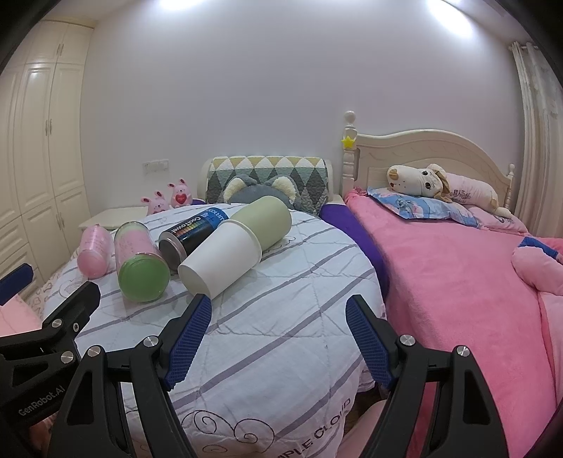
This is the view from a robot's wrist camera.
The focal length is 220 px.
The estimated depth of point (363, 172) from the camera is 1205 mm.
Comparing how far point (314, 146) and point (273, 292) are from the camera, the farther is point (314, 146).
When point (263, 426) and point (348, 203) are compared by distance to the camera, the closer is point (263, 426).
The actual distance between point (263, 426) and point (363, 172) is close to 1331 mm.
